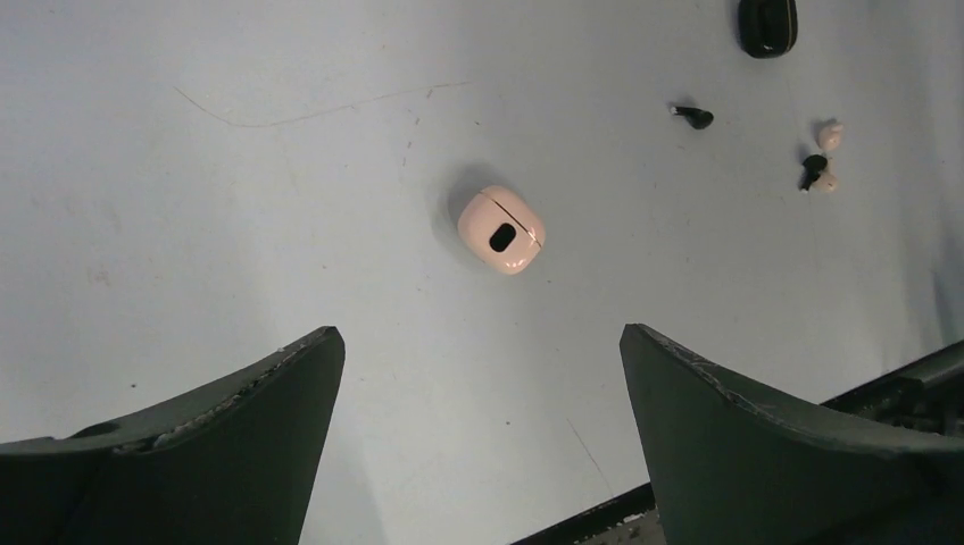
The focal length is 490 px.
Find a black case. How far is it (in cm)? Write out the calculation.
Pixel: (757, 28)
Edge pixels: (739, 29), (797, 29)
Span in the image = 797 − 739 = 58 px
Real span ≈ 4.4 cm
Distance from the camera = focal length × real span / span in the image = 490 × 4.4 / 58 = 37.2 cm
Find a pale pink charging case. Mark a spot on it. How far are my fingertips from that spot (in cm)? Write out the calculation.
Where the fingertips would meet: at (480, 336), depth ≈ 14.9 cm
Pale pink charging case: at (500, 226), depth ≈ 29.8 cm
Forward = object depth − fingertip depth = 29.8 − 14.9 = 14.9 cm
Right of the fingertips ≈ 1.1 cm
Down from the fingertips ≈ -4.7 cm
Total distance = √(forward² + right² + down²) = √(14.9² + 1.1² + (-4.7)²) = 15.7 cm
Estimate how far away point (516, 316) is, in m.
0.330
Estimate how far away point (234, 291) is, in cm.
27.4
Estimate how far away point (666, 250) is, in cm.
36.7
